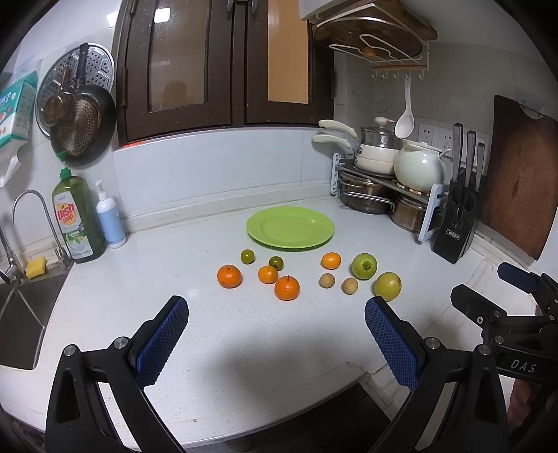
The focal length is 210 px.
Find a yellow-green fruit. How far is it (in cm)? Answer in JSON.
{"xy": [388, 283], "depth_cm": 31.4}
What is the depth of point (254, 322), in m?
0.301
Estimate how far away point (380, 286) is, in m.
0.321
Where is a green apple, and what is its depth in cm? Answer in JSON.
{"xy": [365, 265], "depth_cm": 36.7}
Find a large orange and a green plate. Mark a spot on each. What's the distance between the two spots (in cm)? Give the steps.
Large orange: pixel (229, 277), depth ~ 35.2 cm
Green plate: pixel (283, 227), depth ~ 55.5 cm
Gap in the image plane ~ 13.5 cm
Depth gap = 55.5 - 35.2 = 20.3 cm
Distance = sqrt(gap in the image plane**2 + depth gap**2) = sqrt(13.5**2 + 20.3**2) = 24.4 cm
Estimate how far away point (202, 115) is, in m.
0.552
